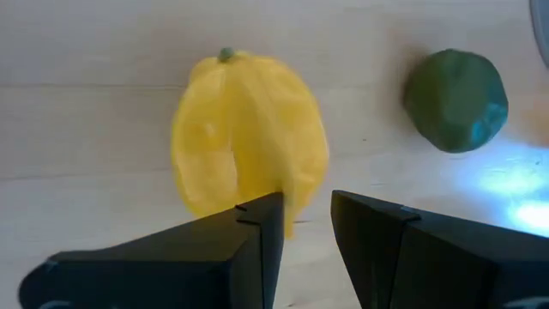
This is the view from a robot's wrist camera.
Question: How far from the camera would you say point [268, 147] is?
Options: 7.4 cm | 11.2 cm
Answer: 11.2 cm

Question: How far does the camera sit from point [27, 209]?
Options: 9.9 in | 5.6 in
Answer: 5.6 in

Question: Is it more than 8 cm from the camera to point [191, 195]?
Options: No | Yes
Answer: Yes

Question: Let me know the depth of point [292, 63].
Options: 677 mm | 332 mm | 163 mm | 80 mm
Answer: 163 mm

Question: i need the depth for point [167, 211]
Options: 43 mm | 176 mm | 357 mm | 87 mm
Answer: 176 mm

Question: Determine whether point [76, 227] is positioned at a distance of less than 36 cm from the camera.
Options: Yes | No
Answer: Yes

